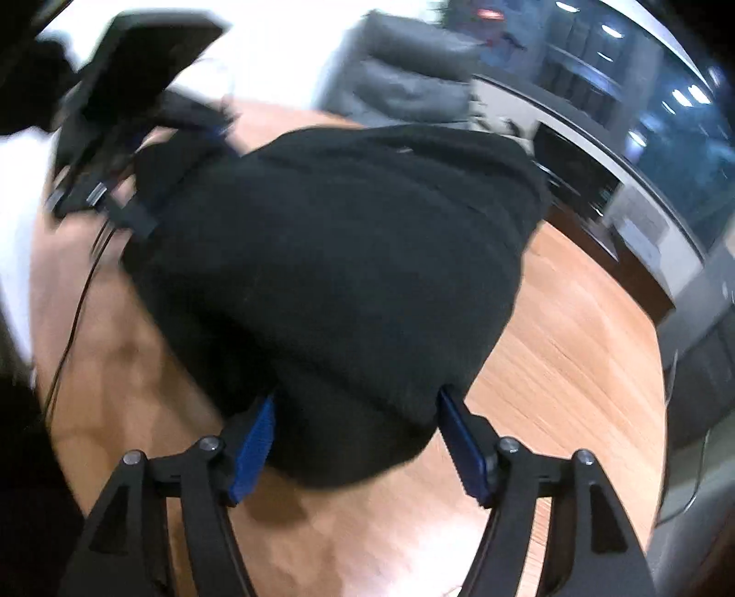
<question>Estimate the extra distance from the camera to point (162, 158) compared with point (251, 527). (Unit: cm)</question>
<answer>4.8 centimeters</answer>
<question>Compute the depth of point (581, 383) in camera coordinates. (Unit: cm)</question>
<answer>17.1 centimeters</answer>
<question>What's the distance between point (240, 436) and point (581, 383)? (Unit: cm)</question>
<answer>23.8 centimeters</answer>
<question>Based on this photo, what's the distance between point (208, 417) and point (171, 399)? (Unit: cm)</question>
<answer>2.6 centimeters</answer>
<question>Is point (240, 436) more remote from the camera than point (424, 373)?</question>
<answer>no</answer>
